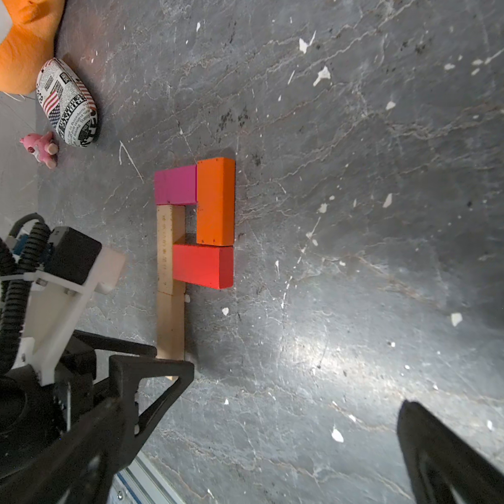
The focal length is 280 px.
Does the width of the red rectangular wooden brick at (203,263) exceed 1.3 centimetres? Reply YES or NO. YES
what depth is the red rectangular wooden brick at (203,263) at 22.1 centimetres
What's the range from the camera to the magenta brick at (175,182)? 23.8 centimetres
